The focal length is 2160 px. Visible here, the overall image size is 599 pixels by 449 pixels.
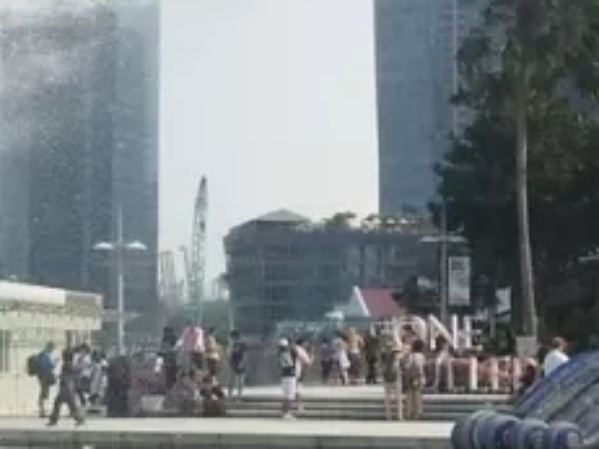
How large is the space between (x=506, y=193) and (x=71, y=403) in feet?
97.0

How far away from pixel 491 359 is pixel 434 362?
6.24 feet

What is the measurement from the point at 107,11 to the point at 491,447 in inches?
840

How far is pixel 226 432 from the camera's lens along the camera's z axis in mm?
25333

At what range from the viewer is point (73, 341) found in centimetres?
3682

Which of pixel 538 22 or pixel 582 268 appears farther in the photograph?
pixel 582 268

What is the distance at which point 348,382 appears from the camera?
44.7m

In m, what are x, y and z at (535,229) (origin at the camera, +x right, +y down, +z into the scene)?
(6.31, 0.15, 57.57)

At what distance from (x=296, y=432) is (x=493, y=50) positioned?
2362cm

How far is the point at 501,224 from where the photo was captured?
57423mm

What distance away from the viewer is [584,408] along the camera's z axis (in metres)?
14.7

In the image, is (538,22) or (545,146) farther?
(545,146)

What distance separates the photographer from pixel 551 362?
2473 cm

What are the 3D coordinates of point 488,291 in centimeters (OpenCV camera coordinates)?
(561, 201, 6401)

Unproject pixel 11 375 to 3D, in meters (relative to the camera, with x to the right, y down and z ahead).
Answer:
(-4.35, 2.27, 33.46)

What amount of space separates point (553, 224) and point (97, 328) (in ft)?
66.3

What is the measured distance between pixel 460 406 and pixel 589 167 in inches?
969

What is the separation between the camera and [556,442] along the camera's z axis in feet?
46.5

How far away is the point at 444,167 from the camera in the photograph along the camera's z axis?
58787 millimetres

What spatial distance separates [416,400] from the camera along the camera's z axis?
31542mm
